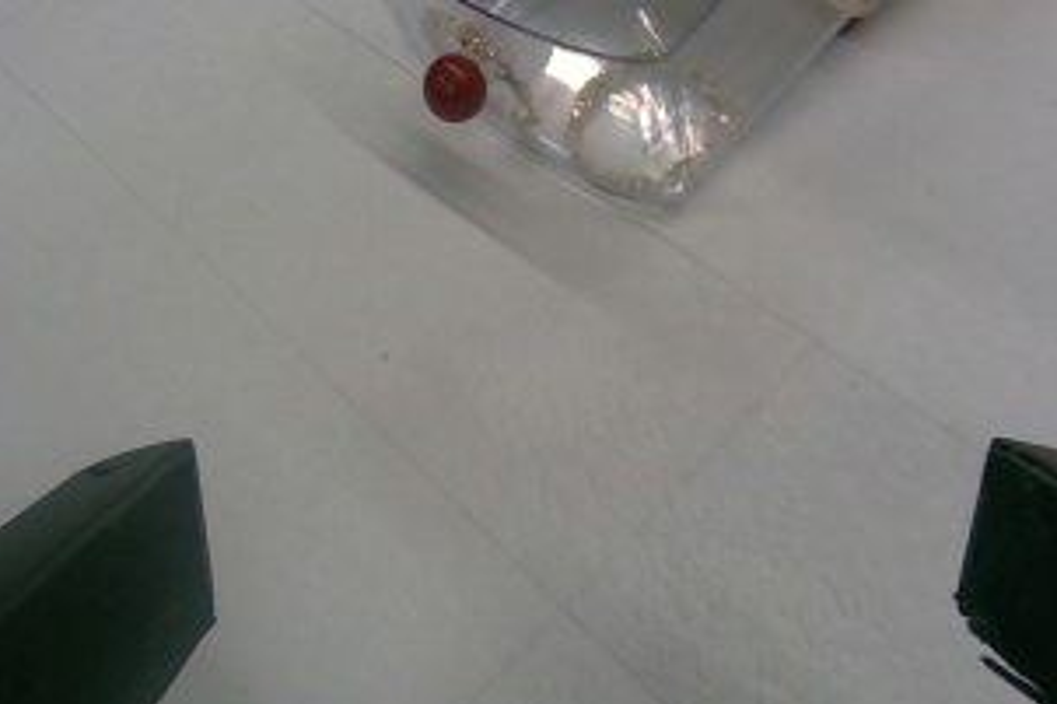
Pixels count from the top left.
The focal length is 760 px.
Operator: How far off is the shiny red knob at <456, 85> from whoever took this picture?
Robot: Roughly 198 mm
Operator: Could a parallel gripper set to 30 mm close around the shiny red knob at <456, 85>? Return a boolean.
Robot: True
